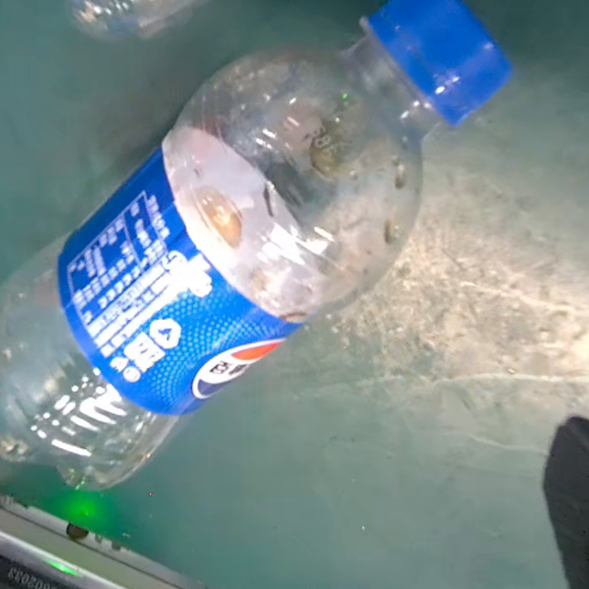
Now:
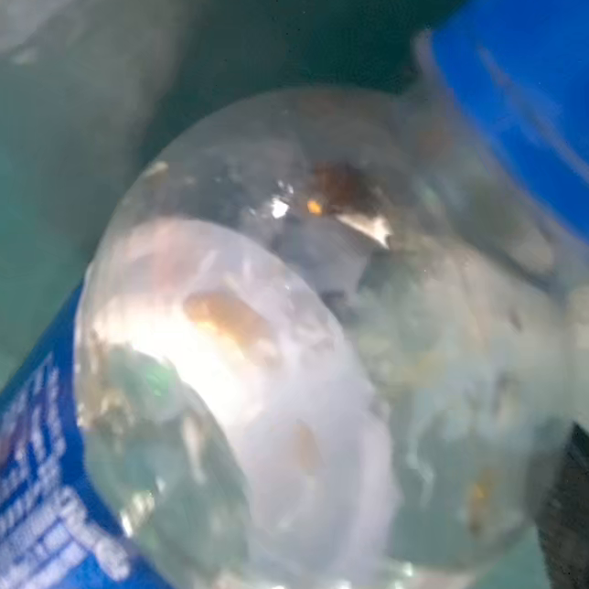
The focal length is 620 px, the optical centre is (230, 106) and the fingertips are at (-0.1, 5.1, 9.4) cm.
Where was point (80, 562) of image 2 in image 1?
[178, 295]
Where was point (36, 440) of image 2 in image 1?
[141, 237]
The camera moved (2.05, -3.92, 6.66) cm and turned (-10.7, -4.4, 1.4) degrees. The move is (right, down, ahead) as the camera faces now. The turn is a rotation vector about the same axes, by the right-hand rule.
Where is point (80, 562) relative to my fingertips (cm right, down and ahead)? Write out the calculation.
In image 1: (178, 295)
Lens distortion: small
Without the rotation = (178, 295) rotated by (10.7, 4.4, -1.4) degrees = (230, 174)
Shift in y = 174 - 562 = -388 px
Pixels from centre = 174 - 106 = 68 px
Depth = (focal length × move down - pixels from centre × move ahead) / shift = (620 × (-3.92) - 68 × 6.66) / (-388) = (-2430.4 - 452.88) / (-388) = -2883.28 / (-388) = 7.4 cm
Right of the camera ≈ -1.8 cm
Down from the camera ≈ 5.1 cm
Offset = (right, down, depth) - fingertips = (-1.8, 5.1, 7.4) - (-0.1, 5.1, 9.4) = (-1.7, 0.0, -2.0) cm
Would closing now pinch that exact spot? yes
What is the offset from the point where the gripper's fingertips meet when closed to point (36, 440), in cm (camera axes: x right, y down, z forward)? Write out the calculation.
In image 1: (141, 237)
Lens distortion: small
Without the rotation = (141, 237) rotated by (10.7, 4.4, -1.4) degrees = (192, 120)
Shift in y = 120 - 440 = -320 px
Pixels from centre = 120 - 106 = 14 px
Depth = (focal length × move down - pixels from centre × move ahead) / shift = (620 × (-3.92) - 14 × 6.66) / (-320) = (-2430.4 - 93.24) / (-320) = -2523.64 / (-320) = 7.9 cm
Right of the camera ≈ -2.5 cm
Down from the camera ≈ 3.9 cm
Offset = (right, down, depth) - fingertips = (-2.5, 3.9, 7.9) - (-0.1, 5.1, 9.4) = (-2.4, -1.2, -1.5) cm
Would closing now pinch that exact spot? maybe
